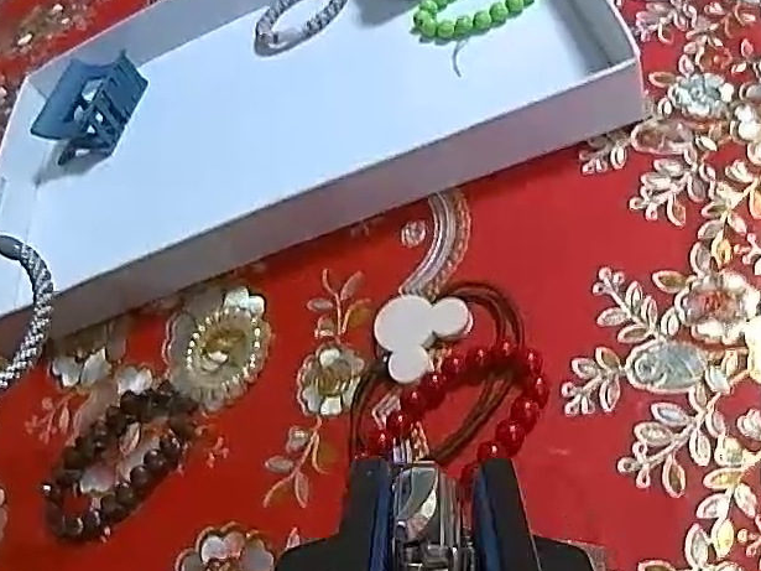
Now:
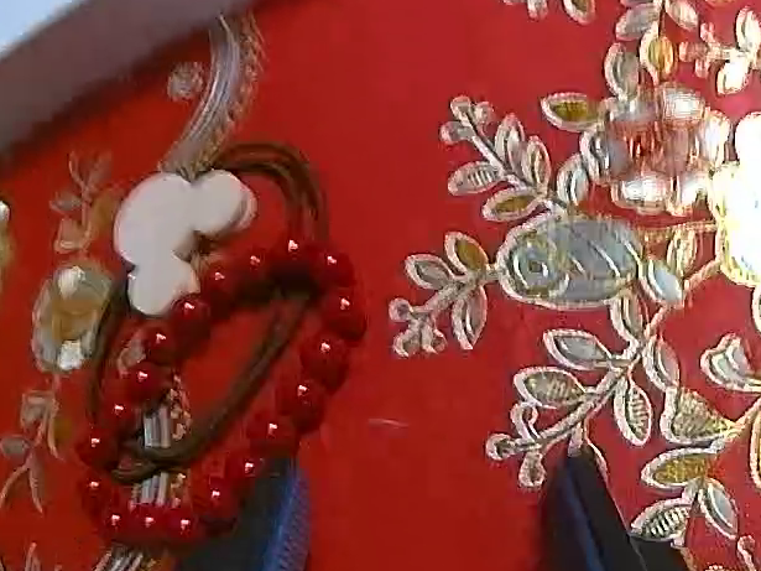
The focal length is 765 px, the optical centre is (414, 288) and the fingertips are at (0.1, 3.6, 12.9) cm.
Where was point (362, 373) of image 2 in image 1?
[544, 423]
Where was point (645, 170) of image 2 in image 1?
[711, 318]
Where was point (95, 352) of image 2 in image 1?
[354, 404]
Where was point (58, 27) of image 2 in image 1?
[318, 191]
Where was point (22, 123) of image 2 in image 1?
[277, 246]
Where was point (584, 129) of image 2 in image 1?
[677, 292]
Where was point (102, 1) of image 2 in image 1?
[355, 179]
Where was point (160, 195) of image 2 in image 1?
[407, 308]
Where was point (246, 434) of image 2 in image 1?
[474, 454]
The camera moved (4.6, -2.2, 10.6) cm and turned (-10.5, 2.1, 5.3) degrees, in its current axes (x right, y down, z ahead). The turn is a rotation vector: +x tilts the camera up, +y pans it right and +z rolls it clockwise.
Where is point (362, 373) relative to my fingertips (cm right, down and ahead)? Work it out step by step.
Same point in image 1: (544, 423)
Lens distortion: small
Without the rotation = (544, 423) rotated by (10.5, -2.1, -5.3) degrees = (519, 270)
Shift in x = 519 − 362 = 157 px
Pixels from centre = 519 − 414 = 105 px
Depth = (focal length × move right − pixels from centre × move ahead) / shift = (765 × 4.6 − 105 × 10.6) / 157 = (3519 − 1113) / 157 = 2406 / 157 = 15.3 cm
Right of the camera = (x − centre x) × depth / focal length = (362 − 414) × 15.3 / 765 = -1.0 cm
Down from the camera = (y − centre y) × depth / focal length = (373 − 288) × 15.3 / 765 = 1.7 cm
Offset = (right, down, depth) − fingertips = (-1.0, 1.7, 15.3) − (0.1, 3.6, 12.9) = (-1.1, -1.9, 2.4) cm
Would the fingertips close on that exact spot? no
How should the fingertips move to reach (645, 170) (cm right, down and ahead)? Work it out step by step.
Same point in image 1: (711, 318)
Lens distortion: too large to triangulate
Depth by eye ≈ 14.3 cm
Right of the camera ≈ 4.5 cm
Down from the camera ≈ -2.3 cm
Offset = (right, down, depth) − fingertips = (4.5, -2.3, 14.3) − (0.1, 3.6, 12.9) = (4.4, -5.9, 1.4) cm
Would the fingertips close on that exact spot? no
